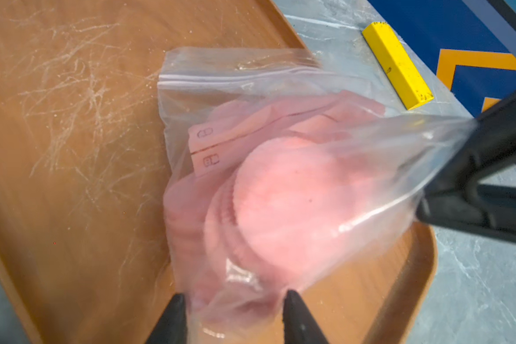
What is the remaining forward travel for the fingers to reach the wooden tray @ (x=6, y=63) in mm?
82 mm.

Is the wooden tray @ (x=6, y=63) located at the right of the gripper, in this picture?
No.

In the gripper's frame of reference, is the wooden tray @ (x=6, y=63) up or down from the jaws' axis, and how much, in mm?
54 mm up.

